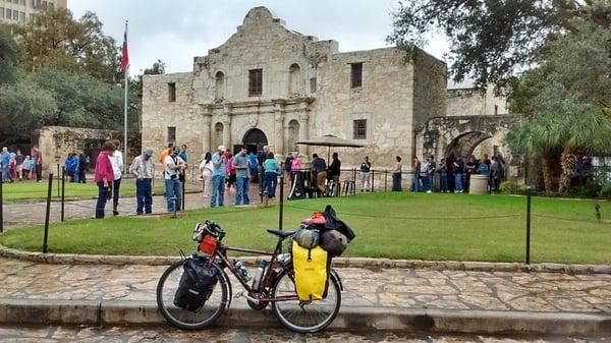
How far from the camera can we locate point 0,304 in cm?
558

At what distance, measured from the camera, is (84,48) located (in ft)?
157

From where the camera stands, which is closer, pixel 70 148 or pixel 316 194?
pixel 316 194

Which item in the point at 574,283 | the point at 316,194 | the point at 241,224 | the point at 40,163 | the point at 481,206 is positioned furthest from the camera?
the point at 40,163

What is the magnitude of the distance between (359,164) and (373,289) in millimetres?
19939

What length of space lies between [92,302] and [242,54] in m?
24.7

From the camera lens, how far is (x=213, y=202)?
14750mm

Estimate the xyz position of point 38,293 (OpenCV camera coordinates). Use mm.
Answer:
(-2748, 1256, 6020)

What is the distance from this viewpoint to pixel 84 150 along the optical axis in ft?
108

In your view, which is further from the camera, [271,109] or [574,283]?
[271,109]

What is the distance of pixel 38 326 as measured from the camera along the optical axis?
5.47 meters

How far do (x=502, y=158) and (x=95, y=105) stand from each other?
26294 mm

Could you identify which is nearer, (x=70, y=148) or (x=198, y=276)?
(x=198, y=276)

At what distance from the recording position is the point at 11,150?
3136cm

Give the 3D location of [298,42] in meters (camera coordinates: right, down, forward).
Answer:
(-0.31, -6.11, 27.66)

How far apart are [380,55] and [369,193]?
309 inches

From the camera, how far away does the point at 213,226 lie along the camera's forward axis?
5.41m

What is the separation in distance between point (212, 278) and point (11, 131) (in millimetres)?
30620

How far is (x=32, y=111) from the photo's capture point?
29.4 m

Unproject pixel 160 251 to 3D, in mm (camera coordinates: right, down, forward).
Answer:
(-1984, 1100, 8008)

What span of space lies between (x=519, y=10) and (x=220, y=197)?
12528 millimetres

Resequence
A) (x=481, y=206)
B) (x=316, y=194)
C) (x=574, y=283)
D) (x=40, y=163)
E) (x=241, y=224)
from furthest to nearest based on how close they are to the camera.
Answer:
(x=40, y=163)
(x=316, y=194)
(x=481, y=206)
(x=241, y=224)
(x=574, y=283)

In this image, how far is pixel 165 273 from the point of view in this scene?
5.44 meters
